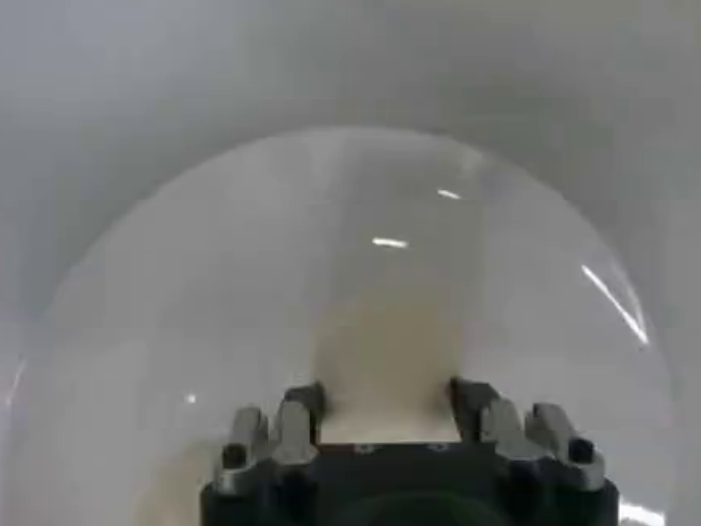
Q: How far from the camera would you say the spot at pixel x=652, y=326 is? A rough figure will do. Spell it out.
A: twenty-five centimetres
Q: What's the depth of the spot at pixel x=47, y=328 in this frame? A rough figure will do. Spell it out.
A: twenty-two centimetres
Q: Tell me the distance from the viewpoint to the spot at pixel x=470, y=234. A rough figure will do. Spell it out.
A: twenty-three centimetres
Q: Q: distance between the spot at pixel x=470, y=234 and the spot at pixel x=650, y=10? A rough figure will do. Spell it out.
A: fourteen centimetres
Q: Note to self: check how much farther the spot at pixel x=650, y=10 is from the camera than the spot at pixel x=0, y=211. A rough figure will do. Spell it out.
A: three centimetres
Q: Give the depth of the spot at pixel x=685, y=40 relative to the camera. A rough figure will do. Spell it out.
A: twenty-five centimetres
